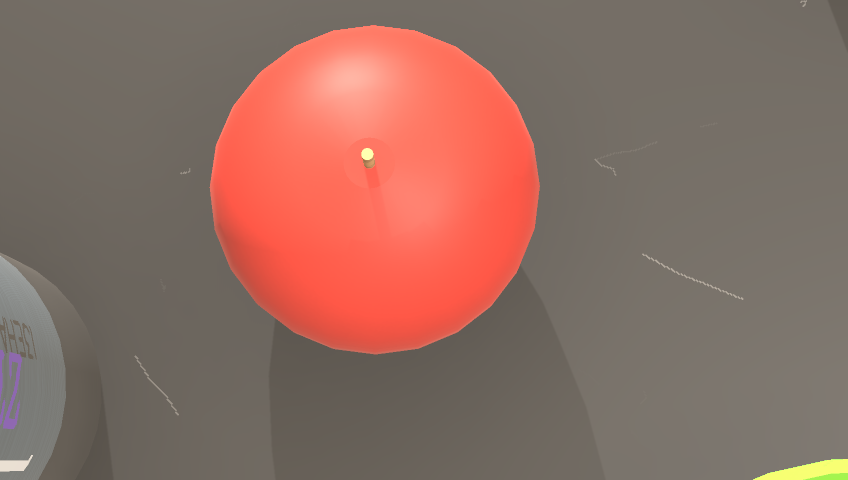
**Work out how far point <299, 167> is from the camera's viewpoint. Reply in plain English.**
Estimated at 13.6 inches.

**Tell me the distance between the camera and point <813, 52>. Reply in plain English.**
It's 16.5 inches away.

**Camera distance of point <201, 193>? Reply in plain English.**
Somewhere near 16.3 inches.

**Is it more than 8 inches from the camera to point <830, 451>? Answer yes or no.**
Yes

**Ranking point <12, 391> and point <704, 126> by distance from the camera, which comes out farther? Reply in plain English.**
That would be point <704, 126>.

**Let me know the depth of point <220, 178>. Reply in plain English.**
The depth is 14.3 inches.

**Using depth, how far is point <12, 391> from point <220, 178>? Reply in plain English.**
Roughly 2.7 inches.

**How far does point <813, 52> sit from point <201, 193>? Reply in plain English.**
About 6.4 inches, straight-line.

